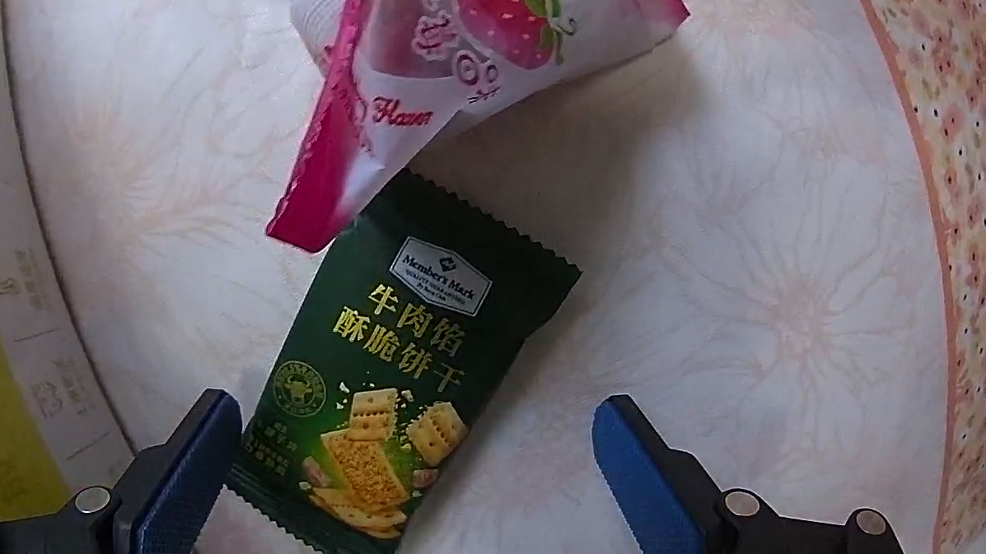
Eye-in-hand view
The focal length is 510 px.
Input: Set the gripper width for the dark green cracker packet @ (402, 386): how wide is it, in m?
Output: 0.052
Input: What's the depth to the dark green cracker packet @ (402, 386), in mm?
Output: 120
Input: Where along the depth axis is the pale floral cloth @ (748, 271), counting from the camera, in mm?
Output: 120
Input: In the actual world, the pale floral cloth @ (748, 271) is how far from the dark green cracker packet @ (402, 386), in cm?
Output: 9.9
